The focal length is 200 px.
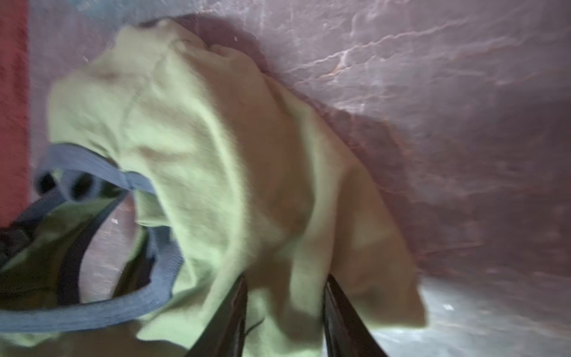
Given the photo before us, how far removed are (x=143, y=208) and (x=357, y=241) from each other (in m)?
0.140

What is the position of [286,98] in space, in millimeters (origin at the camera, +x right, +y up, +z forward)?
(3, 47, 133)

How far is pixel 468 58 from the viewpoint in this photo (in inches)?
3.84

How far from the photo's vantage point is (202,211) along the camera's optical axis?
10.6 centimetres

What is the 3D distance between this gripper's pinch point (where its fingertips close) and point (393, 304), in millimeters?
56

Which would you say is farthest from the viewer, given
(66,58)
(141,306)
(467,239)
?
(66,58)

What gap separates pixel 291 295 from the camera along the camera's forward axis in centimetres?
9.3

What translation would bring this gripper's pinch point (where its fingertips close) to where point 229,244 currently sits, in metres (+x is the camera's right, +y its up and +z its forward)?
(-0.026, 0.017, 0.006)

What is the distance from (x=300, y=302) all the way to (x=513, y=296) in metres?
0.101

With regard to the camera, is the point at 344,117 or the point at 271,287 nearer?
the point at 271,287

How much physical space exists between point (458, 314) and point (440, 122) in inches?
3.70

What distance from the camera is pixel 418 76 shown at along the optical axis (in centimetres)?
10.7

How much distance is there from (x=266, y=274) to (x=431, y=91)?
4.75 inches

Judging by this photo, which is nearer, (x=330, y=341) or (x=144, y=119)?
(x=330, y=341)

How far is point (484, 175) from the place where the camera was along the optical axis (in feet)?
0.319

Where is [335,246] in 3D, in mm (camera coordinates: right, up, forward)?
(26, -33, 99)

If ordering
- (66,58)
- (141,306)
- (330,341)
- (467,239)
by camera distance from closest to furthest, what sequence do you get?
(330,341) → (467,239) → (141,306) → (66,58)

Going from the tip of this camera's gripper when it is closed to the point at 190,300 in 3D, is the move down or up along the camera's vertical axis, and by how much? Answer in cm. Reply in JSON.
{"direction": "down", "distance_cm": 1.8}

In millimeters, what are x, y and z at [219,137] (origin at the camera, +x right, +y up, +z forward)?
(-31, 17, 100)

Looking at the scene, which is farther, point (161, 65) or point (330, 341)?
point (161, 65)

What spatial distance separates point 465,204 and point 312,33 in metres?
0.128

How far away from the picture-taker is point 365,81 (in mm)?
119

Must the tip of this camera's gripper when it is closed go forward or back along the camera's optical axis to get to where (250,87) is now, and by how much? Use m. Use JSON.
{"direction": "forward", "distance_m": 0.026}

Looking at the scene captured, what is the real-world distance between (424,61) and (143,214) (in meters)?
0.193

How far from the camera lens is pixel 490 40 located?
9.4 cm

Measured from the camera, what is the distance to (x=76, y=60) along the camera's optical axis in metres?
0.283

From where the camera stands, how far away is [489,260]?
0.321 ft
